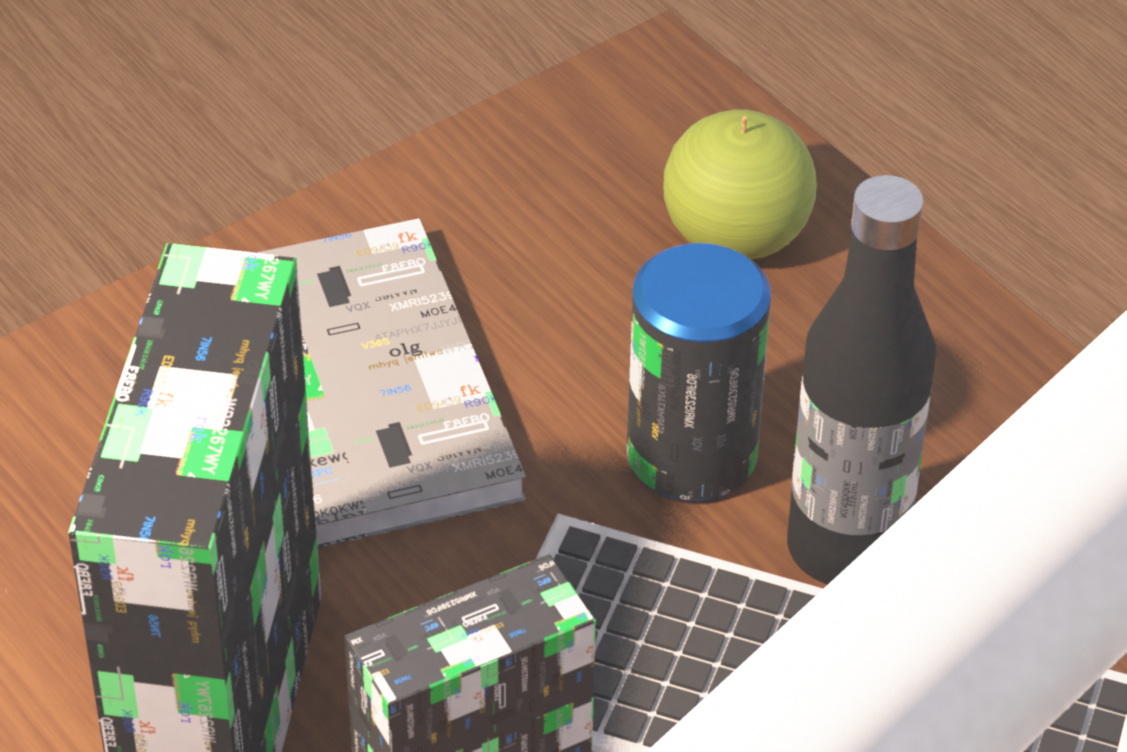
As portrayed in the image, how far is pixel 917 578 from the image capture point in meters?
0.836

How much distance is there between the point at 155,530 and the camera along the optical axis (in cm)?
120.7

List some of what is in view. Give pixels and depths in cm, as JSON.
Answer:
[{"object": "bottle", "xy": [863, 390], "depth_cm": 139.0}, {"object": "book", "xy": [394, 390], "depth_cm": 155.3}]

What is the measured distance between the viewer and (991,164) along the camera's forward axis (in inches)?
114.85

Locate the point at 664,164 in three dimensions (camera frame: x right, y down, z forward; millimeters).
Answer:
(56, -117, 1699)

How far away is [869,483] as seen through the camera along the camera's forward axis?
4.706 feet

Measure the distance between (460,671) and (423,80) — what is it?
1810 millimetres

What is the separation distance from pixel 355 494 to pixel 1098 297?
4.675ft

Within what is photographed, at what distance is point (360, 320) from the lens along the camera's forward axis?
158.7 cm

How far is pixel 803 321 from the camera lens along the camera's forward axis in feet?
5.300

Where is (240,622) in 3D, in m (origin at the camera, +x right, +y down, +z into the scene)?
(-0.135, 0.103, 1.282)

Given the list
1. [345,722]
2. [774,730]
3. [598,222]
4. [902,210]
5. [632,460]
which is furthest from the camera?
[598,222]

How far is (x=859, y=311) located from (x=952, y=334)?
24.7 centimetres

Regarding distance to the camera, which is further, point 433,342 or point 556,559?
point 433,342

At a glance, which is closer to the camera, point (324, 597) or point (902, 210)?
point (902, 210)

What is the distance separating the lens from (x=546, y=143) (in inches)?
67.32

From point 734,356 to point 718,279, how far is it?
3.9 centimetres

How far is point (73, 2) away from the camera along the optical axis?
10.068 ft
